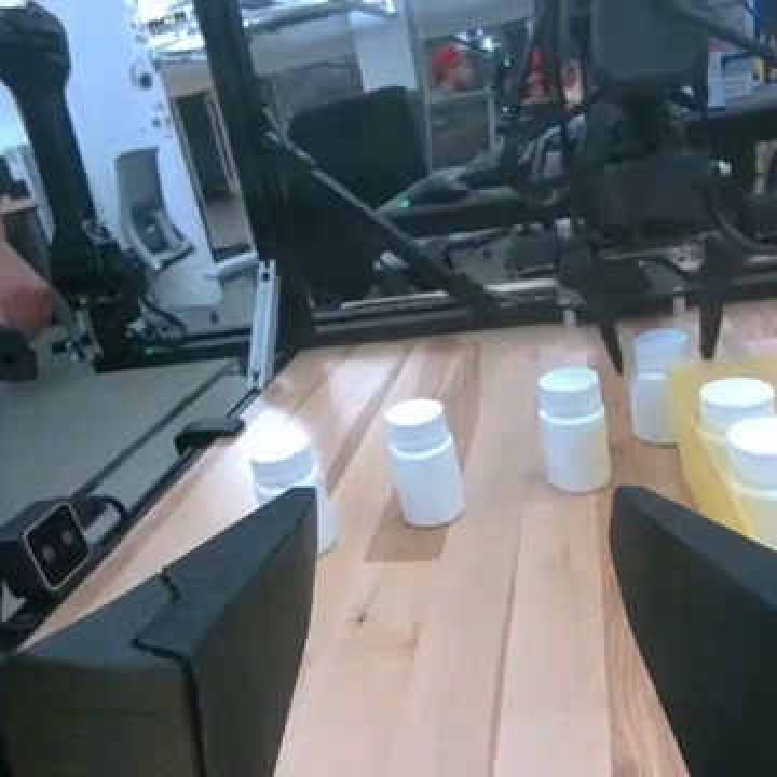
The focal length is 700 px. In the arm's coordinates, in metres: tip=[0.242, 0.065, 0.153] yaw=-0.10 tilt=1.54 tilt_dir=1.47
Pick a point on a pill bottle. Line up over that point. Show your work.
Pill bottle: pixel (773, 482)
Going straight down, the gripper lands: below the image
Error right in the image ≈ 0.140 m
Error up in the image ≈ 0.179 m
Image right, in the arm's axes = (cos(yaw), sin(yaw)) = (cos(-0.10), sin(-0.10)) = (0.995, -0.100)
Image up, in the arm's axes = (-sin(yaw), cos(yaw)) = (0.100, 0.995)
Move = error right · image right + error up · image up = 0.140 · (0.995, -0.100) + 0.179 · (0.100, 0.995) = (0.157, 0.164) m
New position = tip + move = (0.242, 0.065) + (0.157, 0.164) = (0.399, 0.229) m
Distance to move = √(0.157² + 0.164²) = 0.227 m
Already lined up (within 0.02 m)? 0.227 ≥ 0.02, so no
